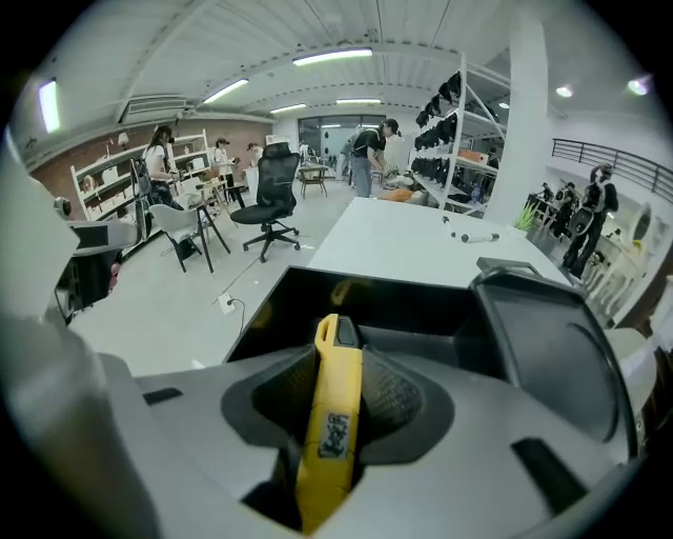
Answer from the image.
estimated depth of the spot at pixel [354, 262] (centimetres) = 22
sensor-to-spot at pixel [272, 177] distance (centimetres) = 154
the spot at pixel [312, 122] distance to camera (centimetres) = 427
3D distance between the spot at pixel [354, 262] and the spot at pixel [321, 223] (centimetres) = 222
camera range to the spot at pixel [256, 296] (centimetres) = 120
